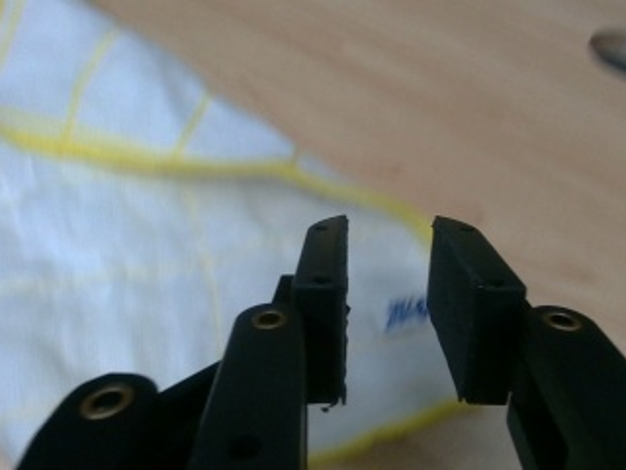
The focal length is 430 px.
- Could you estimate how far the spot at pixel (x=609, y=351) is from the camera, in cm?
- About 5.9 cm.
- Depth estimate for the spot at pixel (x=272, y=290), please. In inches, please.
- I'd estimate 6.4 in.
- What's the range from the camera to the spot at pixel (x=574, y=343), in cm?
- Estimated at 6.1 cm.
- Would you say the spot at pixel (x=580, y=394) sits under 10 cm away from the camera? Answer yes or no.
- yes
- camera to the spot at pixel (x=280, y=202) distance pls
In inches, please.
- 7.2 in.
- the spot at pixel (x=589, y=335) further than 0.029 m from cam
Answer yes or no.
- yes
